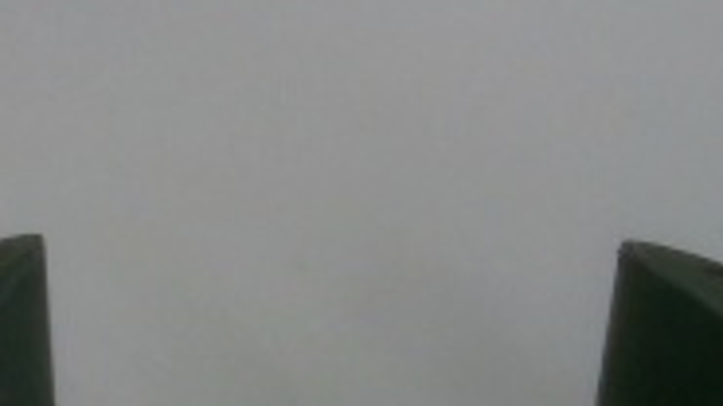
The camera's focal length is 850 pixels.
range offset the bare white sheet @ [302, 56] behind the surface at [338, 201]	38 mm
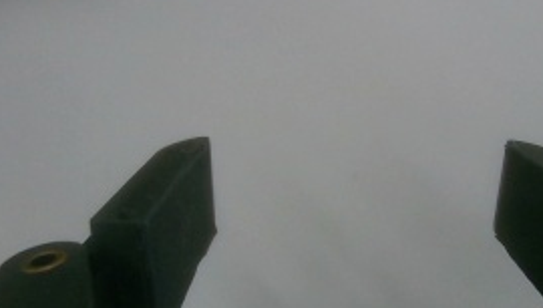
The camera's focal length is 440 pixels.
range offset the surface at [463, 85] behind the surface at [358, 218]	57 mm
